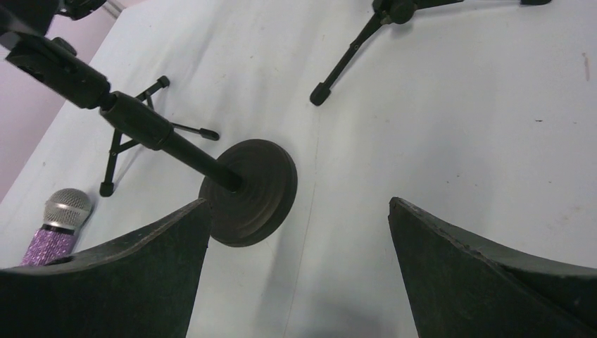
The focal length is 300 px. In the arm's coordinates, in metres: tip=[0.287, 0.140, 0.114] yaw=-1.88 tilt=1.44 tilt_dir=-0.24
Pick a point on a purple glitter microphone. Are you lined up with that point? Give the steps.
Purple glitter microphone: at (60, 217)
Going straight down, the gripper lands at: (364, 255)
Offset right in the picture ≈ -0.376 m
Offset up in the picture ≈ 0.083 m
Picture right, in the arm's axes = (cos(yaw), sin(yaw)) = (cos(-1.88), sin(-1.88)) = (-0.304, -0.953)
Picture up, in the arm's axes = (-sin(yaw), cos(yaw)) = (0.953, -0.304)
Move = offset right × picture right + offset up × picture up = -0.376 × (-0.304, -0.953) + 0.083 × (0.953, -0.304) = (0.193, 0.333) m
Goal = tip + move = (0.287, 0.140) + (0.193, 0.333) = (0.480, 0.473) m
Length of the move = √(0.193² + 0.333²) = 0.385 m
Lined up (within 0.02 m)? 0.385 ≥ 0.02, so no
